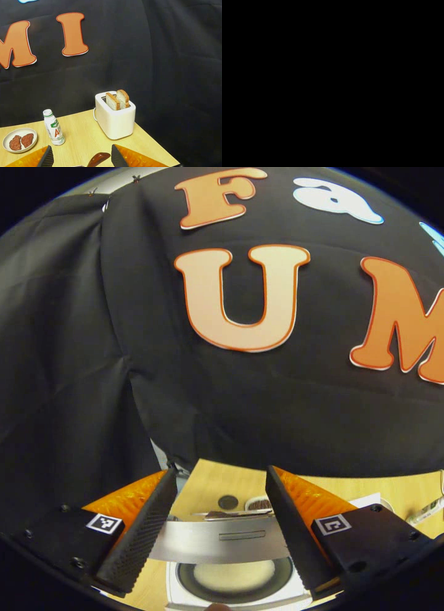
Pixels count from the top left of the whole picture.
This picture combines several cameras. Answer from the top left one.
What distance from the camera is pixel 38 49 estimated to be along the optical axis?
0.620 metres

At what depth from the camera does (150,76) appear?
953 mm

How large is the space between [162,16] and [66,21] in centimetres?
62.8

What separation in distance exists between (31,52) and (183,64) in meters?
0.895

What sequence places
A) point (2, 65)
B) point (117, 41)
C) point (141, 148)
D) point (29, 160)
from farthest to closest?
1. point (117, 41)
2. point (2, 65)
3. point (141, 148)
4. point (29, 160)

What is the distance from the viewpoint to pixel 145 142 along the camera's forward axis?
46.5 centimetres

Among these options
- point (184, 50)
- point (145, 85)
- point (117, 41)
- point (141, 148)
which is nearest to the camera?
point (141, 148)

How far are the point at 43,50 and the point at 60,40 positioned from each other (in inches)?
4.64

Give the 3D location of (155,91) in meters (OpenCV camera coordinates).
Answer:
(0.334, 0.058, 0.907)

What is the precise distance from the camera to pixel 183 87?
28.48 inches

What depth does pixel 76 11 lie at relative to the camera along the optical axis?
650 millimetres

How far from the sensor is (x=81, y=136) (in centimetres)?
53.4

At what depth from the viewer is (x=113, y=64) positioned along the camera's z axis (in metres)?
0.835

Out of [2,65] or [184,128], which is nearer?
[2,65]

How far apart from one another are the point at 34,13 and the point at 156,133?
1264mm

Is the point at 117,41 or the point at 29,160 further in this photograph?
the point at 117,41

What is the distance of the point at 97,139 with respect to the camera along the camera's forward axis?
0.512 metres

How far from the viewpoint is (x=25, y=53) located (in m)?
0.591

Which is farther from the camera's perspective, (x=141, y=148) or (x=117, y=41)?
(x=117, y=41)

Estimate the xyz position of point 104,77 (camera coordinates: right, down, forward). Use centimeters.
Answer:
(-3.8, -4.2, 84.4)

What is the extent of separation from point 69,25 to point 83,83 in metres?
0.414

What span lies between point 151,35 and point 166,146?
37.08 inches

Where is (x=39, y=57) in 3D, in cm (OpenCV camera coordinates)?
(-39.5, -17.3, 63.4)
